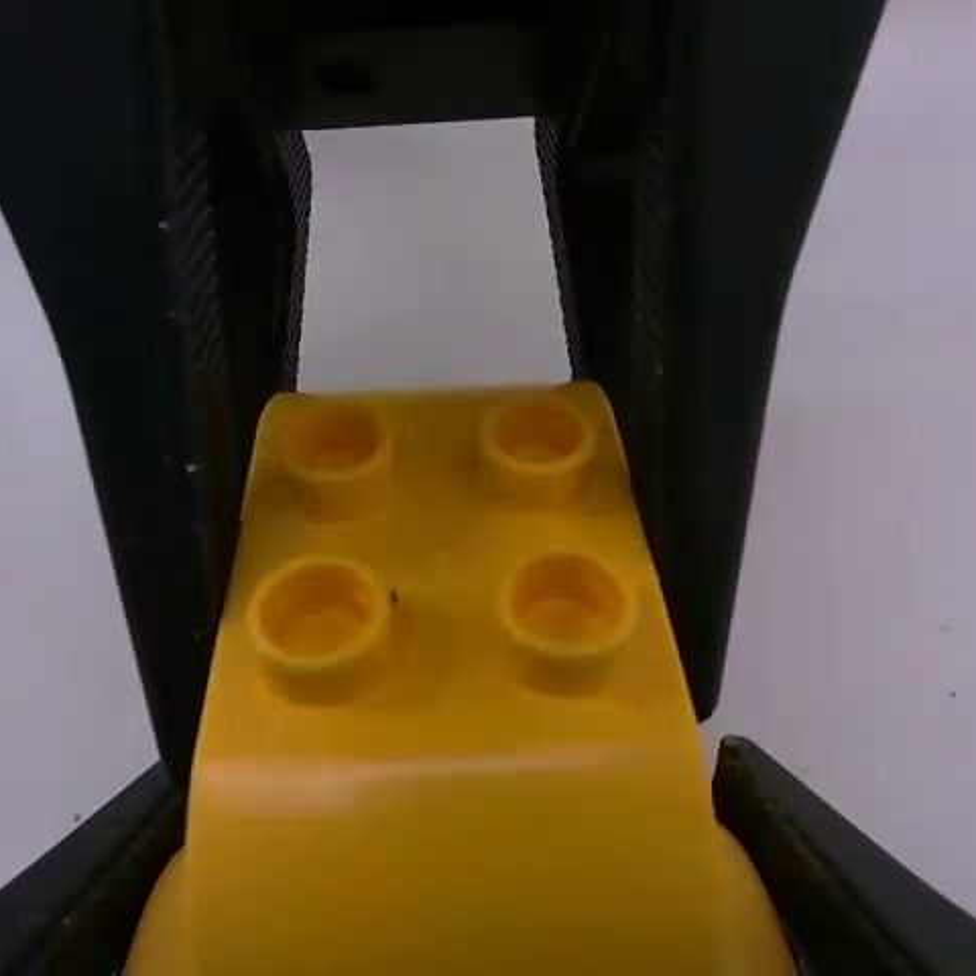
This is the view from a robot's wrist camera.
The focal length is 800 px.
Tell me how to nudge the arm so it's aiming right at the yellow block assembly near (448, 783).
=> 0.1 centimeters left and 3.6 centimeters up
